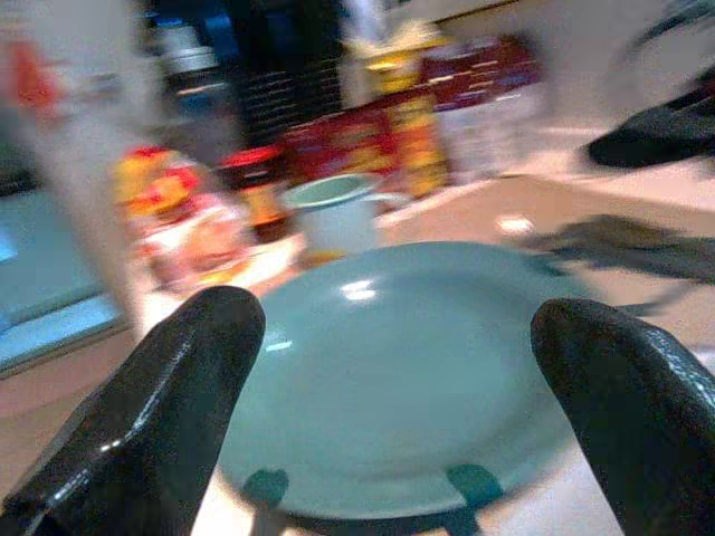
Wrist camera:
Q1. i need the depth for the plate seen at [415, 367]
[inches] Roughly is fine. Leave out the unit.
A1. 11

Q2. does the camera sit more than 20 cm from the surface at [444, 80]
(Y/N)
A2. Y

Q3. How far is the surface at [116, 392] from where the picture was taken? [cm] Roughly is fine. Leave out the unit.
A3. 6

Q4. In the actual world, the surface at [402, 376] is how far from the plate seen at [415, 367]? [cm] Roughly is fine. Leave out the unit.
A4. 1

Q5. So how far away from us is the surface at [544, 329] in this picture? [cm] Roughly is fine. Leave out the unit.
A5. 10

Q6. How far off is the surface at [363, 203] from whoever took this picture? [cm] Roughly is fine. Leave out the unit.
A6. 37

